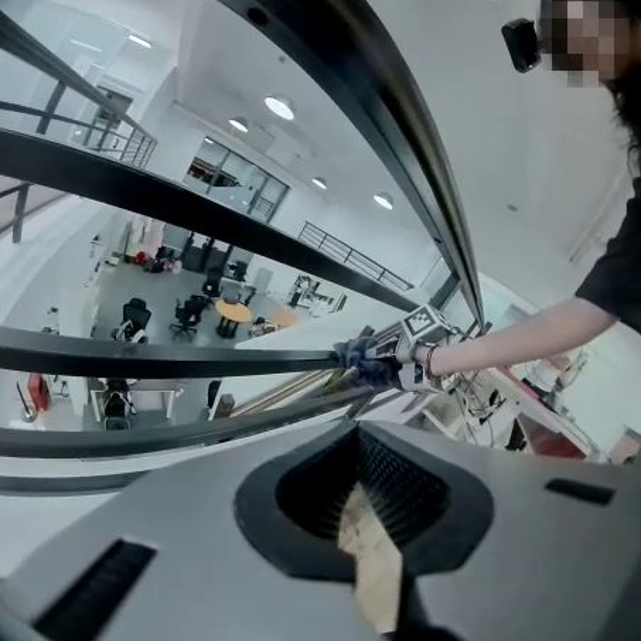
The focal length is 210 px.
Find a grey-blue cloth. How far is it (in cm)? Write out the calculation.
Position in the image: (374, 374)
Edges: (349, 341), (385, 385)
Span in pixels = sqrt((385 - 349)^2 + (385 - 341)^2) = 57 px
Actual span: about 13.7 cm
Depth = focal length * actual span / span in pixels = 210 * 13.7 / 57 = 50.5 cm
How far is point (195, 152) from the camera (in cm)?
471.1
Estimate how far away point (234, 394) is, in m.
2.547
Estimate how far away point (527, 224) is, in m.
3.054
